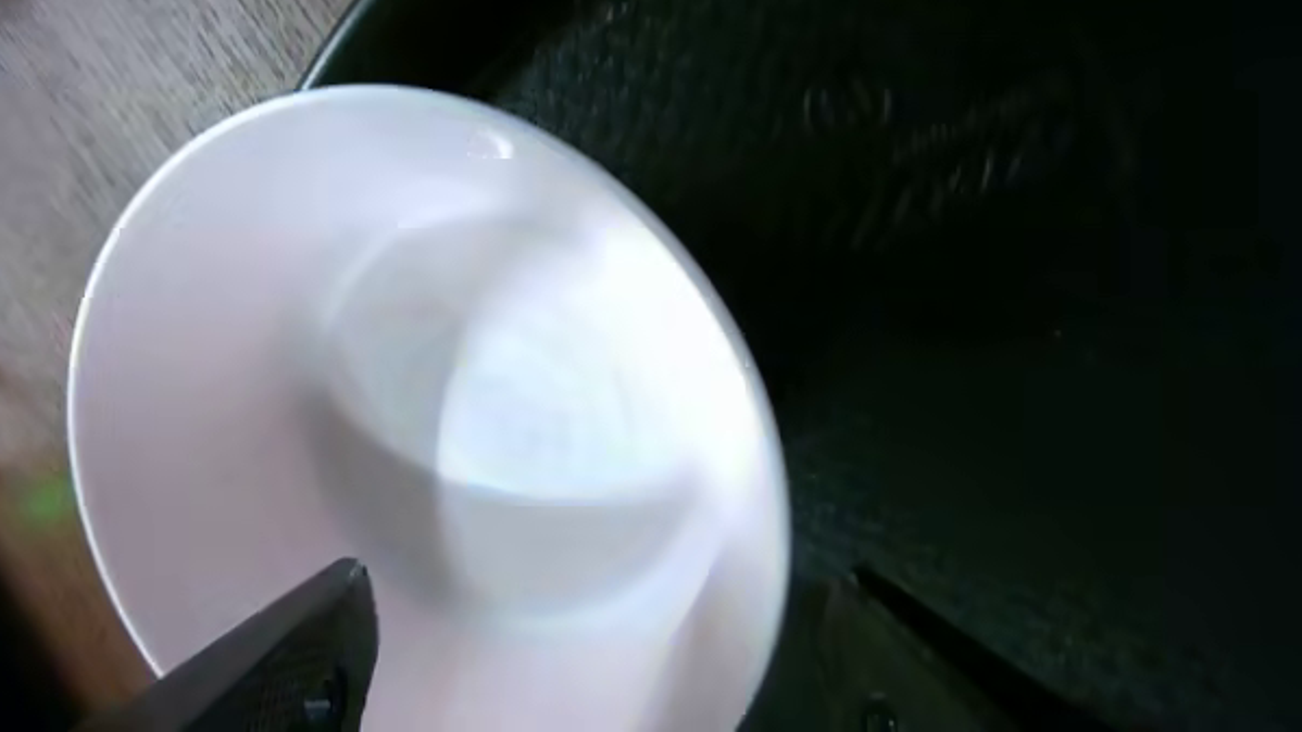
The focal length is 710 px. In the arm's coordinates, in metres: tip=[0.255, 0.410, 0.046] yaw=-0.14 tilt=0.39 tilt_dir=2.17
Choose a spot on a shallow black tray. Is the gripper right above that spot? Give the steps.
Shallow black tray: at (933, 135)
Going straight down, the gripper lands at: (649, 510)
Offset right in the image ≈ 0.045 m
Offset up in the image ≈ 0.066 m
Image right, in the arm's axes = (cos(yaw), sin(yaw)) = (cos(-0.14), sin(-0.14)) = (0.990, -0.140)
Image up, in the arm's axes = (-sin(yaw), cos(yaw)) = (0.140, 0.990)
Move = offset right × image right + offset up × image up = 0.045 × (0.990, -0.140) + 0.066 × (0.140, 0.990) = (0.054, 0.059) m
Target = tip + move = (0.255, 0.410) + (0.054, 0.059) = (0.309, 0.469) m
Distance to move = √(0.054² + 0.059²) = 0.080 m
Lined up (within 0.02 m)? 0.080 ≥ 0.02, so no
